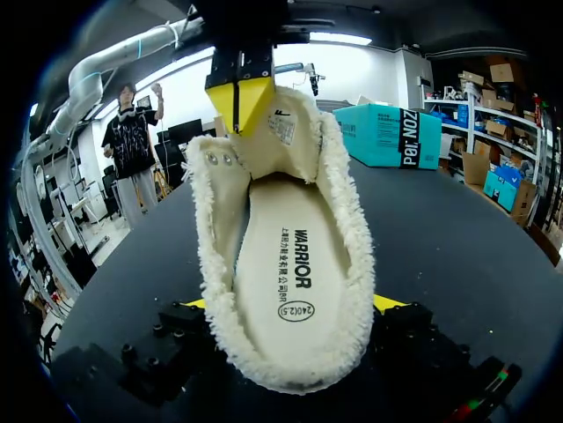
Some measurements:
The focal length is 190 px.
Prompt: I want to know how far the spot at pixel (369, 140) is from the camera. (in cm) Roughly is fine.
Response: 35 cm

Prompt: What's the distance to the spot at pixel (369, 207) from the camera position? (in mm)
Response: 216 mm

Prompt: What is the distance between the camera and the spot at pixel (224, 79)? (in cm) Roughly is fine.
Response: 8 cm

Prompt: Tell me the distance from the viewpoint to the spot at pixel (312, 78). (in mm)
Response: 1363 mm

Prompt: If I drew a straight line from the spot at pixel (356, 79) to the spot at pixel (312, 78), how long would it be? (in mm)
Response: 1891 mm

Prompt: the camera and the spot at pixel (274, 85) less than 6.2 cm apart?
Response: No

